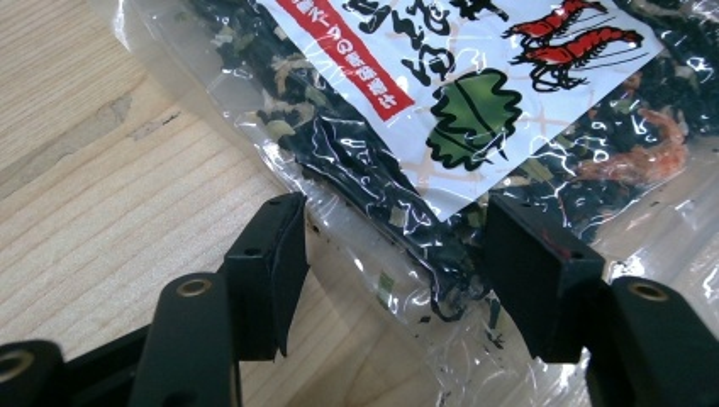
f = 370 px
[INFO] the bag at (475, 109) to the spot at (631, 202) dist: 2in
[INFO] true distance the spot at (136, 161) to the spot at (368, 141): 3in
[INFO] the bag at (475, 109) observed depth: 4in
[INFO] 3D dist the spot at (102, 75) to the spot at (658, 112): 8in
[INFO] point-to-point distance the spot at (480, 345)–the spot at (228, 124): 4in
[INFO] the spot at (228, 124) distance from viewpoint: 5in
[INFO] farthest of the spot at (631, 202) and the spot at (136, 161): the spot at (136, 161)
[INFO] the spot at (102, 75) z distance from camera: 5in
